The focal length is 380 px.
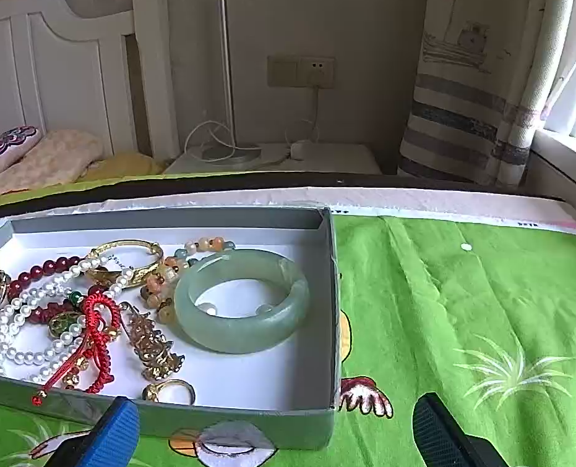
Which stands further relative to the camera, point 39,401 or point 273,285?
point 273,285

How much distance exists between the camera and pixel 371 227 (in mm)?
316

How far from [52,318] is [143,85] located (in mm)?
916

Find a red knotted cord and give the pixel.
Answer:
[90,344]

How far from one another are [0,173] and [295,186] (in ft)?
2.700

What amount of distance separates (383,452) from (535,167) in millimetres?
527

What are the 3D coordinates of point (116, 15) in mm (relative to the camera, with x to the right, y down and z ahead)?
(-455, -629, 854)

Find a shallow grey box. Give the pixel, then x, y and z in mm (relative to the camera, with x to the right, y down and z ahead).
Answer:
(306, 418), at (7, 68, 130)

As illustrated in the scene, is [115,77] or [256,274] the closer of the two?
[256,274]

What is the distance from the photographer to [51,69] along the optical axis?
92.4 cm

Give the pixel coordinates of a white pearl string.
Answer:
(40, 325)

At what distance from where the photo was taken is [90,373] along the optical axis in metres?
0.178

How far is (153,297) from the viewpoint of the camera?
8.73 inches

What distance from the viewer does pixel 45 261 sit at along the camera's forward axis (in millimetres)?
259

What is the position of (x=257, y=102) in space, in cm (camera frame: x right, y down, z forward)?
(-8.0, -36.4, 100.5)

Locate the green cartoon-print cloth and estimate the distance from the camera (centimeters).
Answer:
(492, 325), 21.1 centimeters

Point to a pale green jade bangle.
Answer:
(242, 299)

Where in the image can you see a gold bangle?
(127, 254)

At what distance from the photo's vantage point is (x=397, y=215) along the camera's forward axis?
33.8 centimetres

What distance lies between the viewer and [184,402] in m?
0.165

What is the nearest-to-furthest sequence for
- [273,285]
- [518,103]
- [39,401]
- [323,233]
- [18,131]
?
[39,401] → [273,285] → [323,233] → [518,103] → [18,131]

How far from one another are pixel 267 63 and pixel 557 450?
1019mm

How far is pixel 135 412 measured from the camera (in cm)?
9.7
